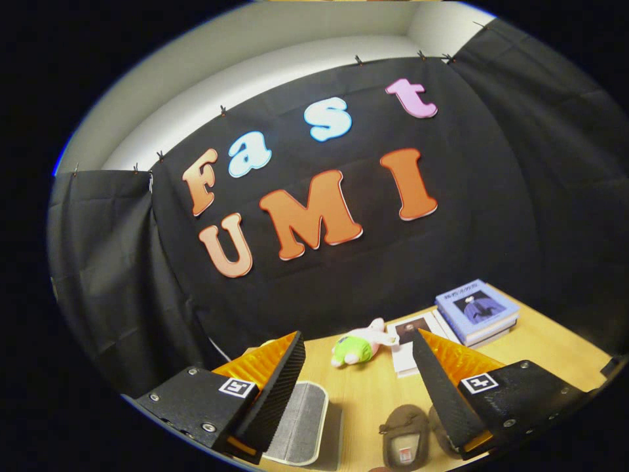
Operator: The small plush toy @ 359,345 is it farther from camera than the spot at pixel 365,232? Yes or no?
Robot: No
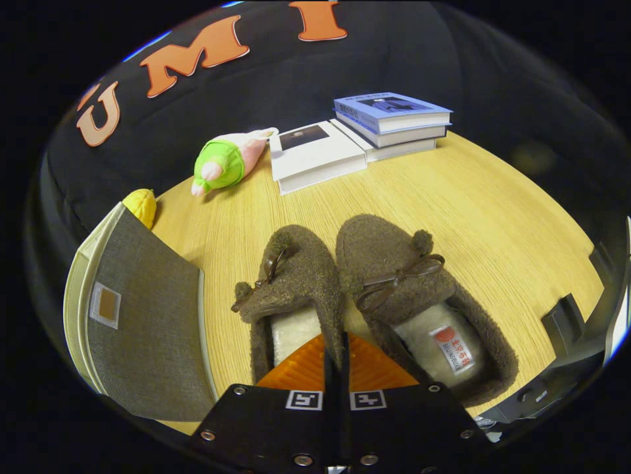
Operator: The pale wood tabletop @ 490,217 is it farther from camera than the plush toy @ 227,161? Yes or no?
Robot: No
